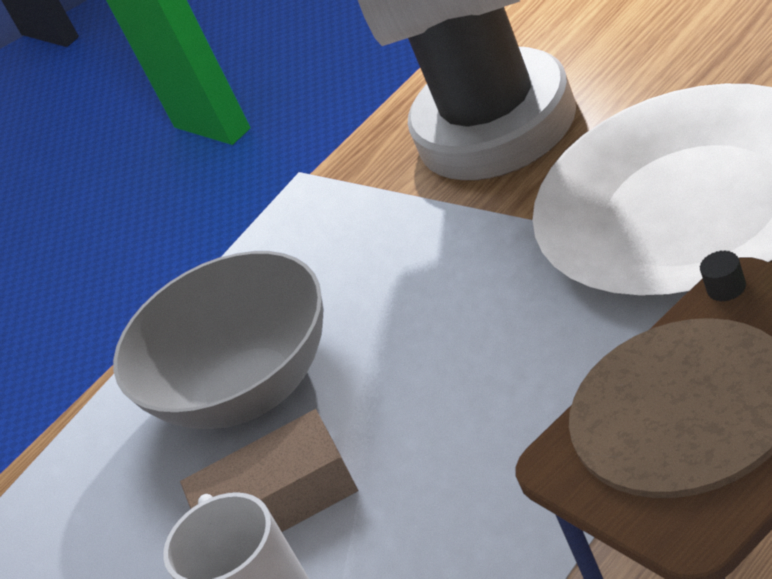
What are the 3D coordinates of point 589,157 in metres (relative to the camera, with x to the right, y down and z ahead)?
(0.151, -0.098, 1.327)

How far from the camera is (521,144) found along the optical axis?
1.360 meters

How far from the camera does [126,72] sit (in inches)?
135.02

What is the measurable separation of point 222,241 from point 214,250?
22 millimetres

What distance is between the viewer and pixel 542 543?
42.92 inches

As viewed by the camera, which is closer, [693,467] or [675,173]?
[693,467]

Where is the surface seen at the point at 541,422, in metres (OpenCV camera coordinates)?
(0.102, 0.087, 1.167)

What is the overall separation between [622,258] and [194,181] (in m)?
1.891

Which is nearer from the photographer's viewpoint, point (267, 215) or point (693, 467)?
point (693, 467)

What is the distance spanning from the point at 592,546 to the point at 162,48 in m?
2.088

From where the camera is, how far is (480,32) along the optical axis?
1329 millimetres

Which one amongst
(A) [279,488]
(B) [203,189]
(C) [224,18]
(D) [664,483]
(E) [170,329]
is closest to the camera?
(D) [664,483]

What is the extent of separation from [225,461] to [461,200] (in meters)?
0.306

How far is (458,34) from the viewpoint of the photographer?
4.343 feet

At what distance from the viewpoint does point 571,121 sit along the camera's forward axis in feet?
4.564

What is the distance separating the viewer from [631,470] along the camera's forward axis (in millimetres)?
719

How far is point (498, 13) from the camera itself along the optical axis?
133.9 cm
